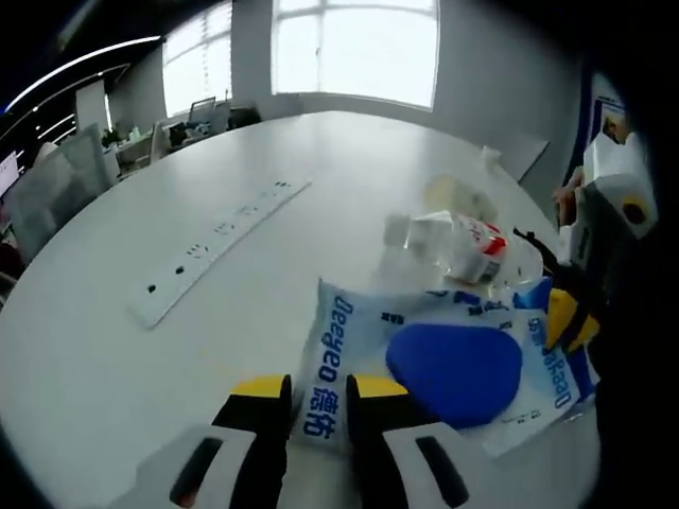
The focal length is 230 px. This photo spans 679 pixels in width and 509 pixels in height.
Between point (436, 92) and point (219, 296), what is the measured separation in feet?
7.026

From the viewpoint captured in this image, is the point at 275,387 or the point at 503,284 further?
the point at 503,284

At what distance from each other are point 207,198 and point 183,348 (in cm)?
24.1

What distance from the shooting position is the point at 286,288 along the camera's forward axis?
0.184 meters

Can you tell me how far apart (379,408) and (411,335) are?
8.0cm

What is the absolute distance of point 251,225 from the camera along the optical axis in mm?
244

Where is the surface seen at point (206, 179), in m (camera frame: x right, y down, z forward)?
(-0.234, -0.164, 0.351)

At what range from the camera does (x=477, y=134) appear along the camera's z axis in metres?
1.387

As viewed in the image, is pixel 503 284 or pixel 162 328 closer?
pixel 162 328

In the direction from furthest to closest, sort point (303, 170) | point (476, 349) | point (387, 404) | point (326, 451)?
point (303, 170)
point (476, 349)
point (326, 451)
point (387, 404)

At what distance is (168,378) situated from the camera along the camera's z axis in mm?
123

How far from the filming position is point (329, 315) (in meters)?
0.155

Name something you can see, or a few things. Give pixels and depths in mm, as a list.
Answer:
- round white table (212, 191): 314 mm
- long white power strip (218, 233): 235 mm
- wet wipes pack (446, 361): 126 mm

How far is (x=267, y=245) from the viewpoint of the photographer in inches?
8.65

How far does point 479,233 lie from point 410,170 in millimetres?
245

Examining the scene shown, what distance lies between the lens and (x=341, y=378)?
0.126 meters

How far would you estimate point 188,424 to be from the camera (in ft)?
0.334

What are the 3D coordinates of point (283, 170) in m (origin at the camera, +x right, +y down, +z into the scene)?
(-0.081, -0.165, 0.351)
